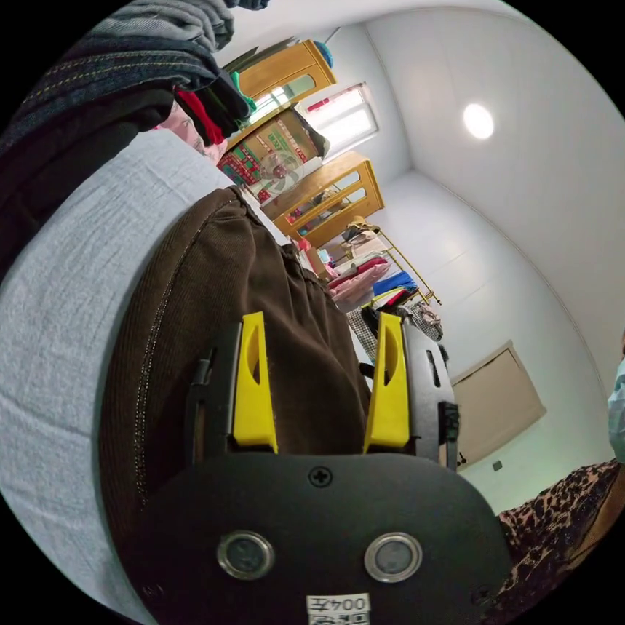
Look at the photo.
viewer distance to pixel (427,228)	289.4 cm
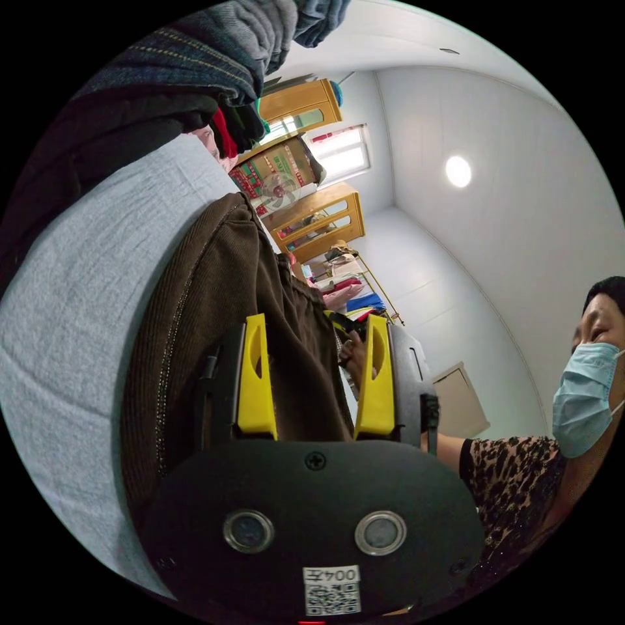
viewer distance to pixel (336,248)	292.0 cm
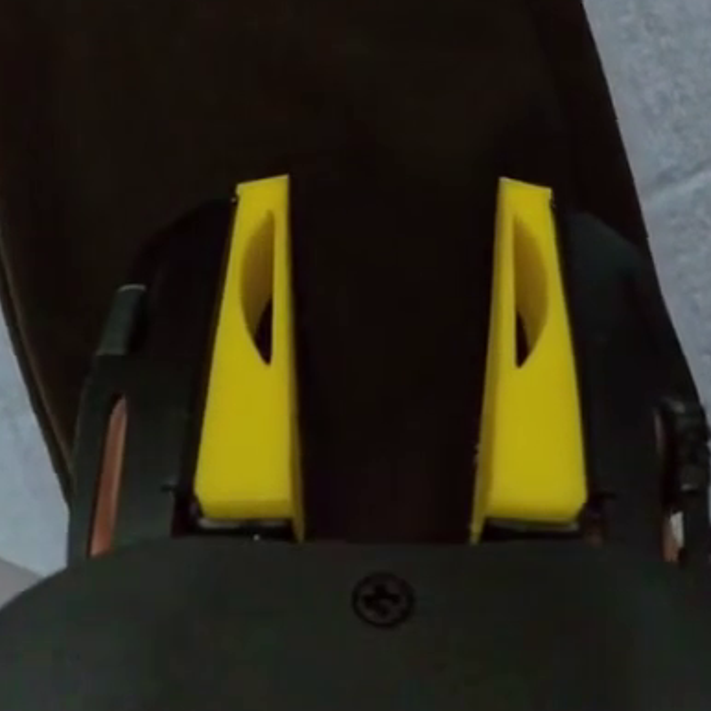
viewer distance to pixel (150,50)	17.6 cm
